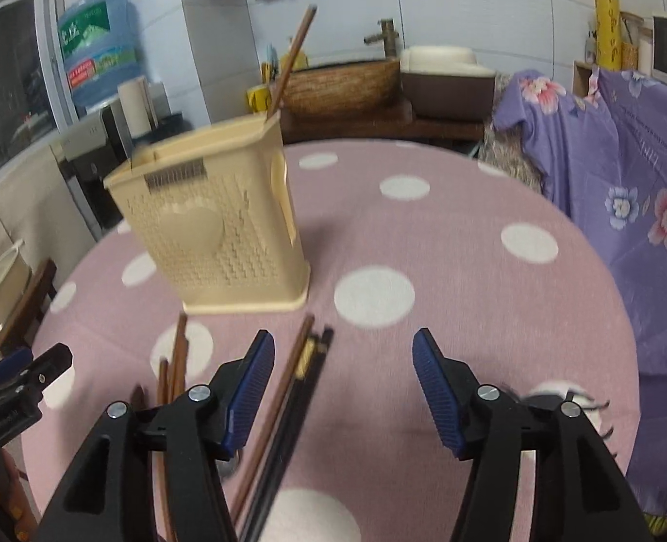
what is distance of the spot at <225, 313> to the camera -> That's 27.3 cm.
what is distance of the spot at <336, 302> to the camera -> That's 26.4 cm.
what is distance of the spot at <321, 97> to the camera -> That's 67.5 cm.
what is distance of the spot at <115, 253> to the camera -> That's 40.4 cm.
